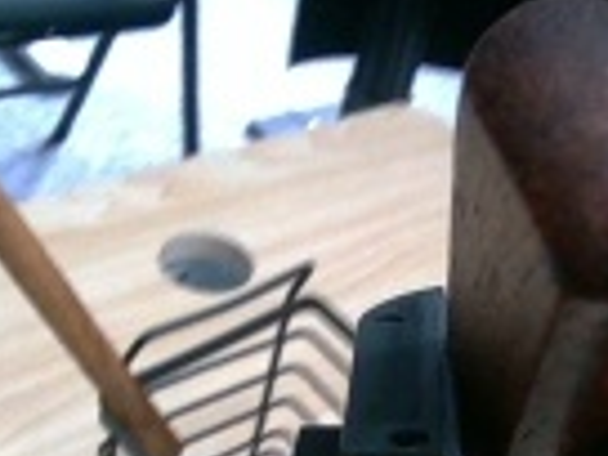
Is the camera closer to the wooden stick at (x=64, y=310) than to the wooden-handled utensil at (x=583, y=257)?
nope
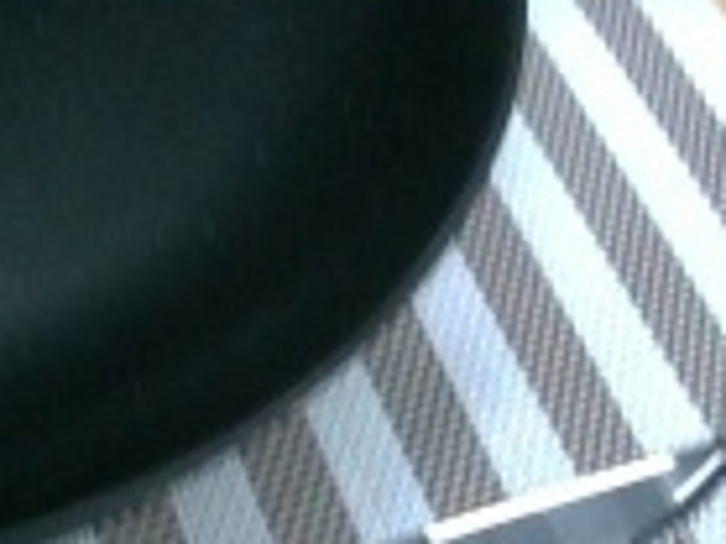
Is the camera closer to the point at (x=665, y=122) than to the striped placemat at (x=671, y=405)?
nope
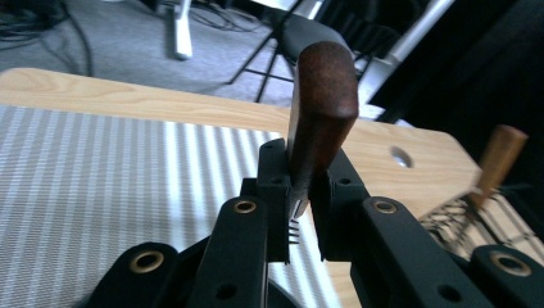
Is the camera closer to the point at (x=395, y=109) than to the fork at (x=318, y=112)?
nope
